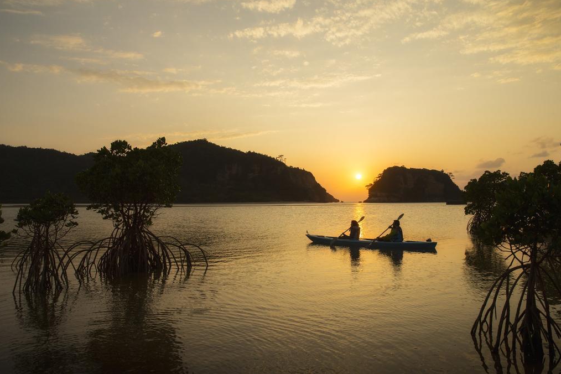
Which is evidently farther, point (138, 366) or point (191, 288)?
point (191, 288)

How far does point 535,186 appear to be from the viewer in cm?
930

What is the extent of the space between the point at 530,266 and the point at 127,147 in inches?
747

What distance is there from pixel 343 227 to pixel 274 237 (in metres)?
21.5

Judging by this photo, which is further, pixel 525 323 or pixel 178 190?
pixel 178 190

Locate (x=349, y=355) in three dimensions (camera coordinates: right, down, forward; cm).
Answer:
(177, 433, 994)

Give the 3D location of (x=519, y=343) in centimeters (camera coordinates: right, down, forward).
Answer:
(614, 403, 993)

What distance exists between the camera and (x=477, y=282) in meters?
18.4

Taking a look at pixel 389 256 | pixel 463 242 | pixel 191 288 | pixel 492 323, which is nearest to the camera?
pixel 492 323

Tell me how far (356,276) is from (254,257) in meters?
8.76

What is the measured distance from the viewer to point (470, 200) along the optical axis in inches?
1751

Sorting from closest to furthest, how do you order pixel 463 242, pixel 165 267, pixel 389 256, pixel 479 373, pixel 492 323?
1. pixel 479 373
2. pixel 492 323
3. pixel 165 267
4. pixel 389 256
5. pixel 463 242

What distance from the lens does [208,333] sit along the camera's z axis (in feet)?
37.8

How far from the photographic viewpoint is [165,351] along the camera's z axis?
10.2 metres

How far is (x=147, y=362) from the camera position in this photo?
9.54 metres

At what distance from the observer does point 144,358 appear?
9.77m

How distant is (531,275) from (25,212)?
58.1 ft

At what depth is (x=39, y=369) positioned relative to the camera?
904 cm

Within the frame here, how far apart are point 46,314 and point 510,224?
1474cm

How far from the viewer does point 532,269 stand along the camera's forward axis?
9.47m

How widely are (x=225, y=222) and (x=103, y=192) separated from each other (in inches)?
1771

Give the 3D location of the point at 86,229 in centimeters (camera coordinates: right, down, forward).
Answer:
(-2473, 539, 4909)

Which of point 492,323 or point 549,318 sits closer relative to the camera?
point 549,318
